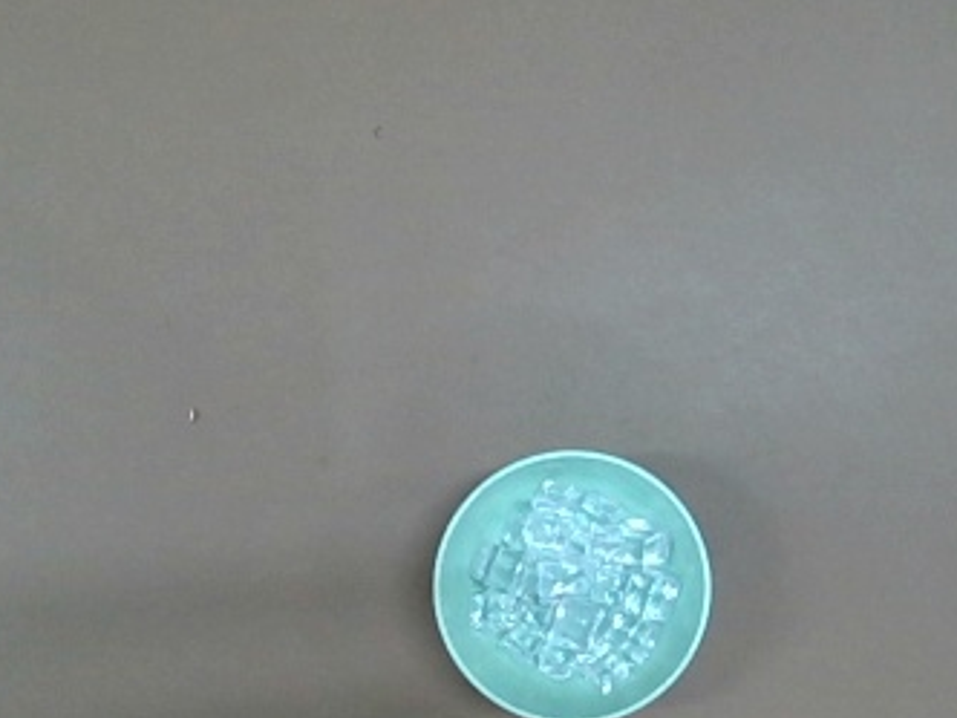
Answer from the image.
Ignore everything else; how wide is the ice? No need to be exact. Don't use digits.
Four inches
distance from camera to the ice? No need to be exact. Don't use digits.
Twenty-two inches
